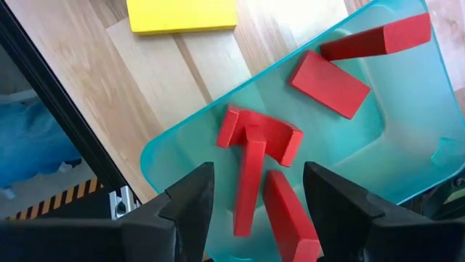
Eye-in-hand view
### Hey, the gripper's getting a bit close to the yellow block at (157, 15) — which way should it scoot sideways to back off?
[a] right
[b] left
a

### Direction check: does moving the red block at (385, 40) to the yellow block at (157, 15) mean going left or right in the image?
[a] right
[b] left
b

